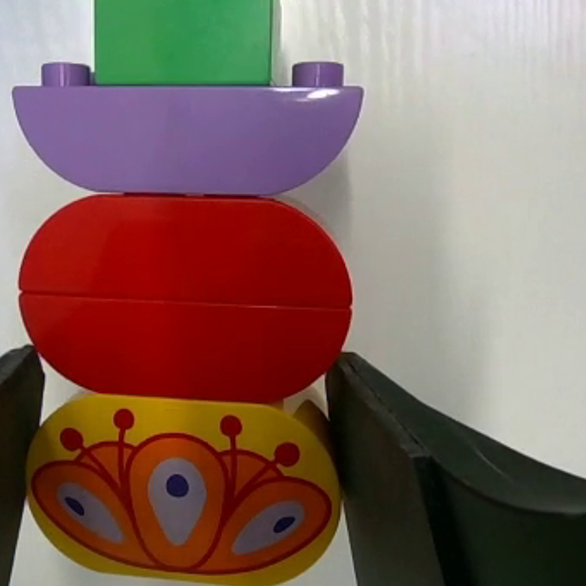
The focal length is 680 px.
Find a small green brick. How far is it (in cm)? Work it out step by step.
Location: (181, 26)
Edges: (95, 16), (279, 16)
Size in pixels = 279 - 95 = 184 px
Real size ≈ 3.2 cm
Depth = focal length * real size / size in pixels = 680 * 3.2 / 184 = 11.8 cm
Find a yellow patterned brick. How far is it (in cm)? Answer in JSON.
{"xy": [181, 490], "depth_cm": 12.8}
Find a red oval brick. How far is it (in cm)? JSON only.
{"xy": [184, 298], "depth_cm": 12.2}
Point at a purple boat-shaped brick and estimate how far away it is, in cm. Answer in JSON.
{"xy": [188, 138], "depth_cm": 11.7}
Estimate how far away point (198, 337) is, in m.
0.124
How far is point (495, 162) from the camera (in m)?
0.175
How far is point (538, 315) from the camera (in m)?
0.182
